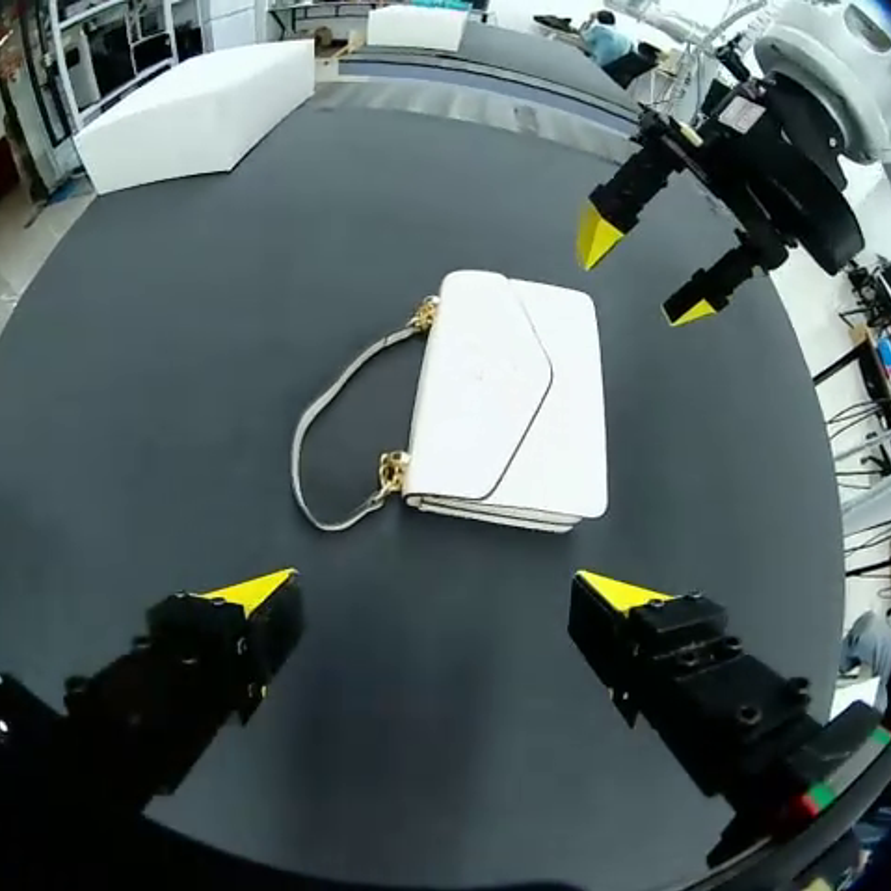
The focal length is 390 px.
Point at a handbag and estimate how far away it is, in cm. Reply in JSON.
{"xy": [506, 419], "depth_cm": 26.6}
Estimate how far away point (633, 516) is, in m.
0.316
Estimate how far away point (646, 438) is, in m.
0.348
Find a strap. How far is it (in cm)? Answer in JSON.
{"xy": [391, 465], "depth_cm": 29.0}
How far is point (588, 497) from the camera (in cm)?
25.1
